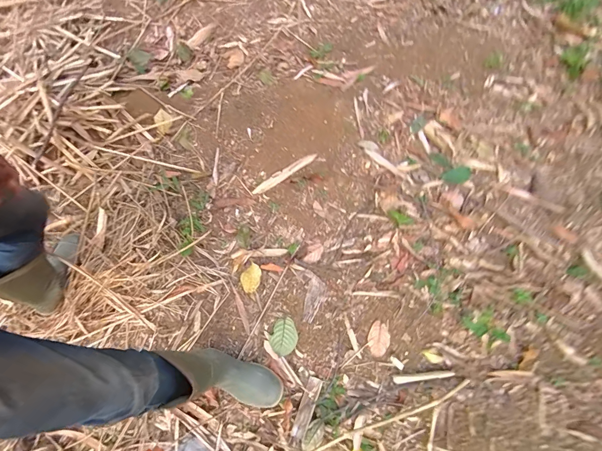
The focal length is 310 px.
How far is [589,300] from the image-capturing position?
0.881m

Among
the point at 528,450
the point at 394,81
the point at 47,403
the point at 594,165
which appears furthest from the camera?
the point at 394,81

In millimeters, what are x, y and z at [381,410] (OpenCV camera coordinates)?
(212, 491, 817)

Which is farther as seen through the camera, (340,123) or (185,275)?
(340,123)

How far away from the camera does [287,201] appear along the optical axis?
1.059m

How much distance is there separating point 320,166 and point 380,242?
332 mm

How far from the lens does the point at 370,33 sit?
1.392m

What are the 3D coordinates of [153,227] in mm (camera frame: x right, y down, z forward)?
(-487, 6, 1022)

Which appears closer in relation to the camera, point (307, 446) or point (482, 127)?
point (307, 446)

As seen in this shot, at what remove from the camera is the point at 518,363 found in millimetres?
835

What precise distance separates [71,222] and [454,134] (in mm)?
1366

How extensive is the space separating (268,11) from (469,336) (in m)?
1.663

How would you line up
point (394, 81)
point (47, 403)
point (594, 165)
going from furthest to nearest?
point (394, 81), point (594, 165), point (47, 403)

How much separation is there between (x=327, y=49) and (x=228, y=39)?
0.478m

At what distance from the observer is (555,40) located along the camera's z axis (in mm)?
1256

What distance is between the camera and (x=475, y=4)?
1391 mm

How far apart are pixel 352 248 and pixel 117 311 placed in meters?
0.733

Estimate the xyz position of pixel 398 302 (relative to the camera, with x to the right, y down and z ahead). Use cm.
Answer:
(28.8, 22.9, 91.2)

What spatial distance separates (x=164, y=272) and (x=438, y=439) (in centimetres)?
88.0

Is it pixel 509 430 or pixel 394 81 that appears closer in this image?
pixel 509 430

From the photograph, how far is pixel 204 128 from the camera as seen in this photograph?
3.944 ft

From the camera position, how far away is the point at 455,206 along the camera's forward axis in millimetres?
996

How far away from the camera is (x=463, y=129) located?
3.616ft
